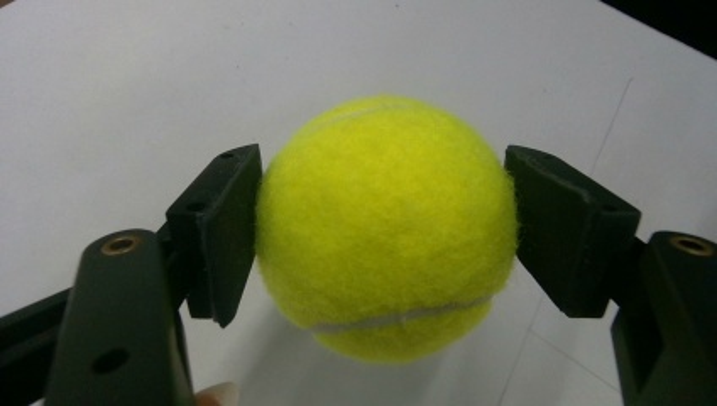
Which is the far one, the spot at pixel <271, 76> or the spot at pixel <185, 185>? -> The spot at pixel <271, 76>.
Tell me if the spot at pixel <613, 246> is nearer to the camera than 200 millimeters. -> Yes.
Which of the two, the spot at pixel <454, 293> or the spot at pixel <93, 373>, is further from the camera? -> The spot at pixel <454, 293>.
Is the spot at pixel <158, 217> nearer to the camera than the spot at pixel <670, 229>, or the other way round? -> The spot at pixel <158, 217>.
